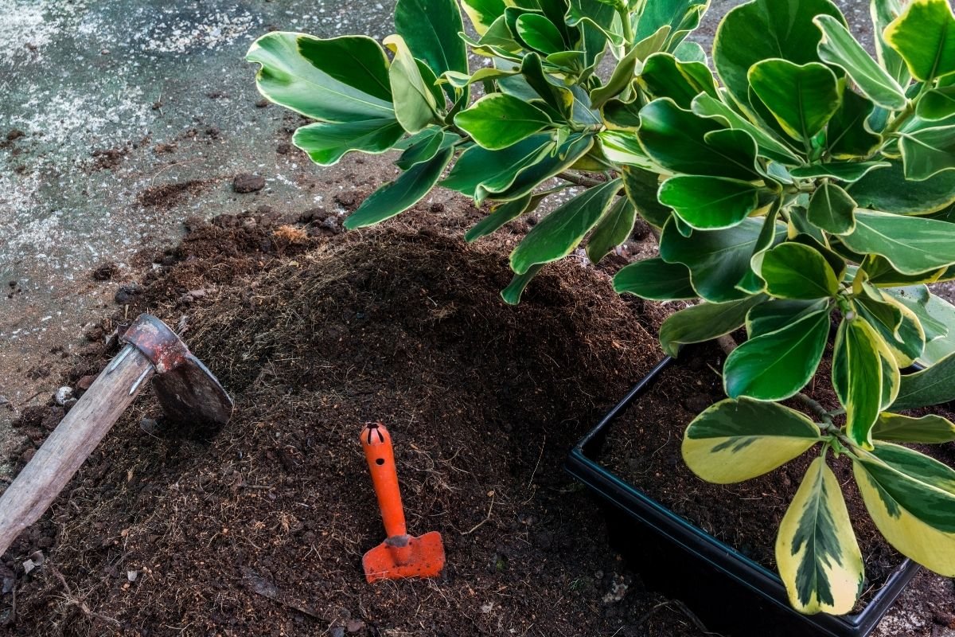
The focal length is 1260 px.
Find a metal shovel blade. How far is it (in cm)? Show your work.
Pixel: (405, 559)
Opposite edges: (364, 566), (443, 551)
Size in the image = √((443 − 364)² + (566 − 551)²) = 80 px
Actual size ≈ 8.8 cm
Distance = focal length × actual size / size in the image = 1260 × 8.8 / 80 = 138.6 cm
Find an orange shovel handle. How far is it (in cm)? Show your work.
Pixel: (383, 477)
Opposite edges: (372, 422), (398, 537)
Size in the image = √((398 − 372)² + (537 − 422)²) = 118 px
Actual size ≈ 12.2 cm
Distance = focal length × actual size / size in the image = 1260 × 12.2 / 118 = 130.3 cm
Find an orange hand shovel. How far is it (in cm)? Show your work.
Pixel: (393, 517)
Opposite edges: (371, 424), (409, 575)
Size in the image = √((409 − 371)² + (575 − 424)²) = 156 px
Actual size ≈ 16.8 cm
Distance = focal length × actual size / size in the image = 1260 × 16.8 / 156 = 135.7 cm
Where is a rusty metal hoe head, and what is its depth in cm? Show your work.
Pixel: (178, 375)
Opposite edges: (135, 319), (220, 426)
Size in the image = √((220 − 135)² + (426 − 319)²) = 137 px
Actual size ≈ 16.0 cm
Distance = focal length × actual size / size in the image = 1260 × 16.0 / 137 = 147.2 cm
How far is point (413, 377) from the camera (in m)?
1.51
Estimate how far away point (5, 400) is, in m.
1.75
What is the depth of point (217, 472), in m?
1.43
